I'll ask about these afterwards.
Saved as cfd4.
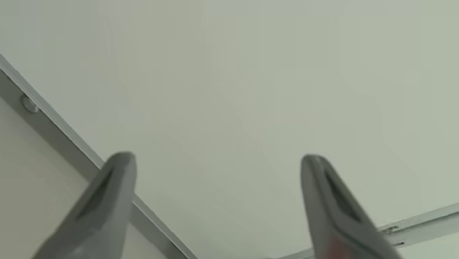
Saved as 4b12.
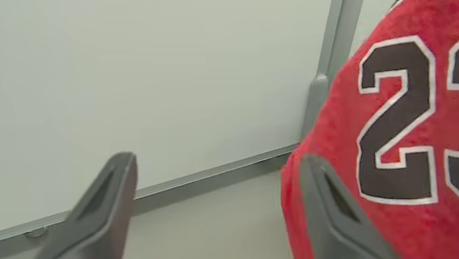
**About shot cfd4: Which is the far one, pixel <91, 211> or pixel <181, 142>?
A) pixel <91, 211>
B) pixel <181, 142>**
B

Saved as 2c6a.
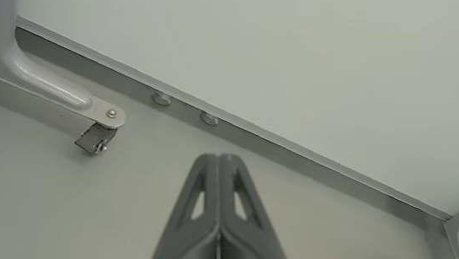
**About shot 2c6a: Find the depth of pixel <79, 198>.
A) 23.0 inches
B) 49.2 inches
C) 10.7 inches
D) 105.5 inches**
A

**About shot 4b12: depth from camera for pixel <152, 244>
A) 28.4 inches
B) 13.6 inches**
A

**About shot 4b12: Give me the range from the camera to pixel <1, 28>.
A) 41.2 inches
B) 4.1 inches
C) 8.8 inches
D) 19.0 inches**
D

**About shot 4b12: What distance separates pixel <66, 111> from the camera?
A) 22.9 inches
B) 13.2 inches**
A

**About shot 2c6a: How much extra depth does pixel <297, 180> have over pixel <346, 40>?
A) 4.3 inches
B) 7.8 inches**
B

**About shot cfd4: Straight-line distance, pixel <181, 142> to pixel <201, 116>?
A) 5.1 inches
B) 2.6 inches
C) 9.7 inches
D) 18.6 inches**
B

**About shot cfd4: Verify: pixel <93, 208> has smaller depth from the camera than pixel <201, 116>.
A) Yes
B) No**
A

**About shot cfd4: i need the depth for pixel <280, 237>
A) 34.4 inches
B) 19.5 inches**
A

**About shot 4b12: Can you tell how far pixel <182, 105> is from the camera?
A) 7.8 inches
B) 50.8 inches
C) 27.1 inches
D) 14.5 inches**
C

